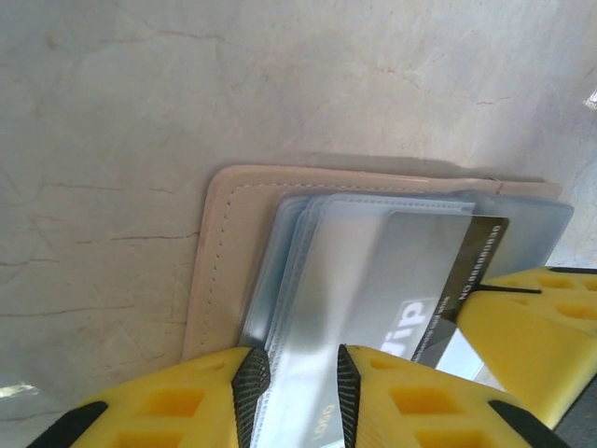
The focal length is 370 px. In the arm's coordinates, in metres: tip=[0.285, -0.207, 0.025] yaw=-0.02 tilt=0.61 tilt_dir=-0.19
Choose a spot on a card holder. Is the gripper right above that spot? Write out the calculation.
Card holder: at (232, 224)
Going straight down, the gripper lands at: (292, 359)
Gap right in the picture ≈ -0.010 m
Gap up in the picture ≈ 0.040 m
Picture right, in the arm's axes = (cos(yaw), sin(yaw)) = (cos(-0.02), sin(-0.02)) = (1.000, -0.020)
Picture up, in the arm's axes = (-sin(yaw), cos(yaw)) = (0.020, 1.000)
Move = gap right × picture right + gap up × picture up = -0.010 × (1.000, -0.020) + 0.040 × (0.020, 1.000) = (-0.009, 0.040) m
Target = tip + move = (0.285, -0.207) + (-0.009, 0.040) = (0.276, -0.167) m
Length of the move = √((-0.009)² + 0.040²) = 0.041 m
Lined up (within 0.02 m)? 0.041 ≥ 0.02, so no
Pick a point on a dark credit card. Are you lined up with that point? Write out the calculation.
Dark credit card: at (479, 254)
Going straight down, the gripper lands at: (292, 359)
Gap right in the picture ≈ 0.069 m
Gap up in the picture ≈ 0.008 m
Picture right, in the arm's axes = (cos(yaw), sin(yaw)) = (cos(-0.02), sin(-0.02)) = (1.000, -0.020)
Picture up, in the arm's axes = (-sin(yaw), cos(yaw)) = (0.020, 1.000)
Move = gap right × picture right + gap up × picture up = 0.069 × (1.000, -0.020) + 0.008 × (0.020, 1.000) = (0.069, 0.007) m
Target = tip + move = (0.285, -0.207) + (0.069, 0.007) = (0.354, -0.200) m
Length of the move = √(0.069² + 0.007²) = 0.069 m
Lined up (within 0.02 m)? 0.069 ≥ 0.02, so no
